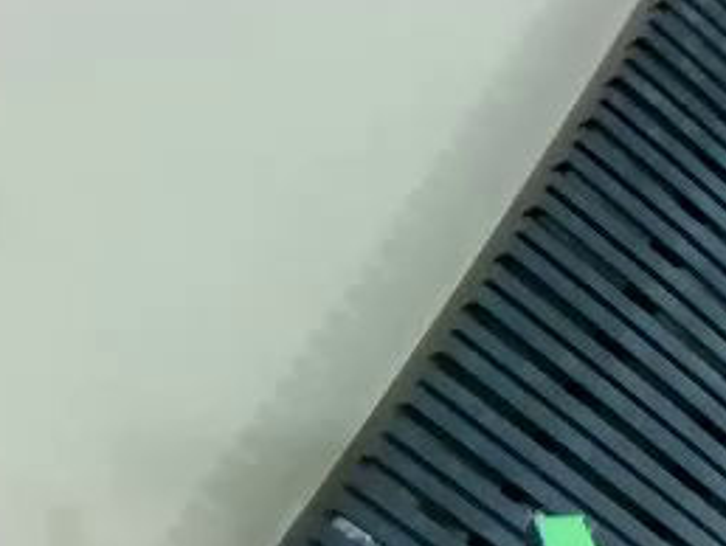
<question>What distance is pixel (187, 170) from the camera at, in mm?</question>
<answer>The camera is 265 mm from pixel (187, 170).</answer>
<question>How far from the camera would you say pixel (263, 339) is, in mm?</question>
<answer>It's roughly 265 mm from the lens.</answer>
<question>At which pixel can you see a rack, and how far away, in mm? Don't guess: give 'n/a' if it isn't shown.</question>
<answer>(710, 353), 277 mm</answer>
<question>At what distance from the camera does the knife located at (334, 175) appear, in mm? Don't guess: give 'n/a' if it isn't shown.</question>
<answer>n/a</answer>
